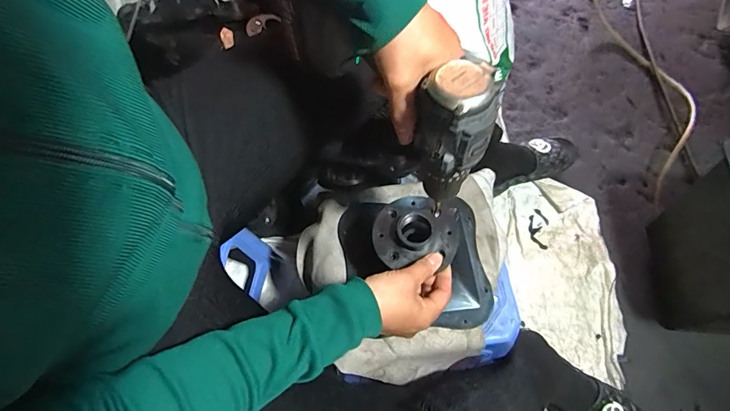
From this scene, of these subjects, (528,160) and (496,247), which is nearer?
(496,247)

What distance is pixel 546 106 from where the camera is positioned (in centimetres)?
95.9

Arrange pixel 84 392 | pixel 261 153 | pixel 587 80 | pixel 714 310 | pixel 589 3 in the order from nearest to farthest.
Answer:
pixel 84 392
pixel 261 153
pixel 714 310
pixel 587 80
pixel 589 3

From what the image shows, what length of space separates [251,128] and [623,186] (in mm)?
761

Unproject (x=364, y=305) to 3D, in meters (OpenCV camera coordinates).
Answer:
(0.000, 0.091, 0.372)

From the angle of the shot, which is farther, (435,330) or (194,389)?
(435,330)

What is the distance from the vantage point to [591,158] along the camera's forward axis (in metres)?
0.880

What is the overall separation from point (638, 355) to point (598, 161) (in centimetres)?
39.3

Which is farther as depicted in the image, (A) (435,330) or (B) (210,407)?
(A) (435,330)

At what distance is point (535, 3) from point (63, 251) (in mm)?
1236

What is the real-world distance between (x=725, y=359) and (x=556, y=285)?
28.7 centimetres

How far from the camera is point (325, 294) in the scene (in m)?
0.378

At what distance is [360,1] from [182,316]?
0.330 metres

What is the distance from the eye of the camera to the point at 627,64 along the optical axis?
100.8 centimetres

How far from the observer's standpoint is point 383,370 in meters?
0.502

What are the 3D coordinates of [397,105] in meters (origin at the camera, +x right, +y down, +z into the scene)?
(0.027, -0.083, 0.337)

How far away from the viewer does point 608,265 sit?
762mm

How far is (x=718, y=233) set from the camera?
0.644m

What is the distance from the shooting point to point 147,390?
0.301m

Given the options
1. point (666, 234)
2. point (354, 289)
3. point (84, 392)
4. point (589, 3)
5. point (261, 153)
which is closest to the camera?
point (84, 392)

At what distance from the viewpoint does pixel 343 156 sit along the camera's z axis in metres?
0.750

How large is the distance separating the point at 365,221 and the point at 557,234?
45.0cm

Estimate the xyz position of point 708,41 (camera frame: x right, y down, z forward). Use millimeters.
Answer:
(875, -416, 1039)
